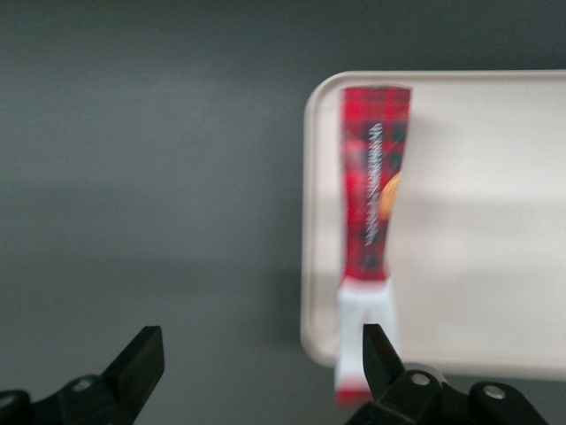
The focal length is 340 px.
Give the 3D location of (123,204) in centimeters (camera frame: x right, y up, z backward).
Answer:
(-15.8, 1.2, -33.2)

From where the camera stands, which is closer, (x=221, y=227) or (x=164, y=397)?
(x=221, y=227)

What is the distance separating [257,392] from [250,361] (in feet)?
0.121

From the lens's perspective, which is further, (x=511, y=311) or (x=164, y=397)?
(x=164, y=397)

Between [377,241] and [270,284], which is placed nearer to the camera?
[377,241]

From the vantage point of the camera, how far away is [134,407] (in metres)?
0.121

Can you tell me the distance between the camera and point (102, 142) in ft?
1.056

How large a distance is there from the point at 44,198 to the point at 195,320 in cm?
19.2

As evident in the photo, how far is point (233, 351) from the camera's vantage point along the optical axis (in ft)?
1.160

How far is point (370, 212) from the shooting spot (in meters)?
0.259

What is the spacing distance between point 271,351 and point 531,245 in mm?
265

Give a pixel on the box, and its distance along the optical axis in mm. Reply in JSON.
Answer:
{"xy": [376, 195], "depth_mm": 254}

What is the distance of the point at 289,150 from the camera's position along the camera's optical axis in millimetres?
310

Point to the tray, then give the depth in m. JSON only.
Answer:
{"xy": [478, 221], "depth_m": 0.307}

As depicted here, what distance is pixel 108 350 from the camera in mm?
366

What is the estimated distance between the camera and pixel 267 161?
1.029ft

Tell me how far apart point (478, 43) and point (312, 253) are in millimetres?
226

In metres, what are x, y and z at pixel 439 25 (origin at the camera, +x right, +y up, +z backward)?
(0.127, 0.158, -0.281)

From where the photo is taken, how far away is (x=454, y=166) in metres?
0.299
